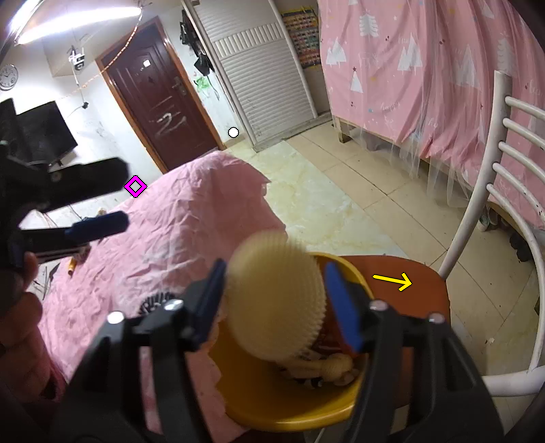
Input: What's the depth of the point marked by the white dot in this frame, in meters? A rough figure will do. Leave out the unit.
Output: 2.5
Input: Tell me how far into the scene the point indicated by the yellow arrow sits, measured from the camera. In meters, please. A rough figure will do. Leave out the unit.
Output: 0.4
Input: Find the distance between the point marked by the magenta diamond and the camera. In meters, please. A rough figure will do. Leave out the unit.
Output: 2.1
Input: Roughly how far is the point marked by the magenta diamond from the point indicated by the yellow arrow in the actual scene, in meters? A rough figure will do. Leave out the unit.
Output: 2.7
